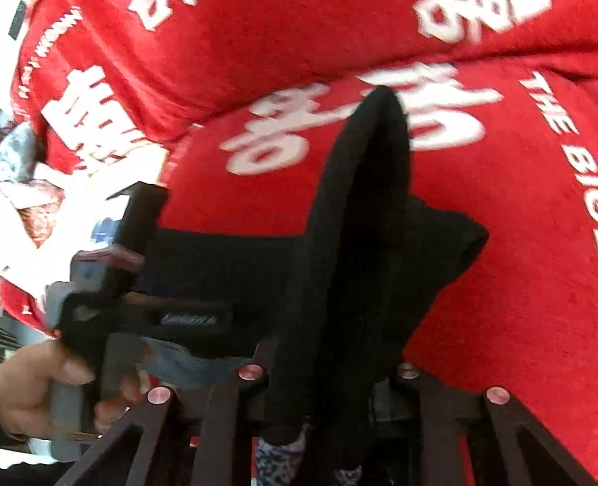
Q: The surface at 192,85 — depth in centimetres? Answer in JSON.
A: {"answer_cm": 48.4}
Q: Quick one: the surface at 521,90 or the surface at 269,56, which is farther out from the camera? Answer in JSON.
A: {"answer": "surface at 269,56"}
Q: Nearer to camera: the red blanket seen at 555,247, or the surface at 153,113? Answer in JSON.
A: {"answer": "red blanket seen at 555,247"}
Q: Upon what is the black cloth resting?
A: On the red fabric
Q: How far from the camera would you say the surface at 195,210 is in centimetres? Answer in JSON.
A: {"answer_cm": 40.9}
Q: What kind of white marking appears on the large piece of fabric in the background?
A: Lettering
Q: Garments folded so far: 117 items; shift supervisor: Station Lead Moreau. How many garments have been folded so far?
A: A total of 117 items have been folded so far.
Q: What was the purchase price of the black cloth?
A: The purchase price of the black cloth cannot be determined from the photo.
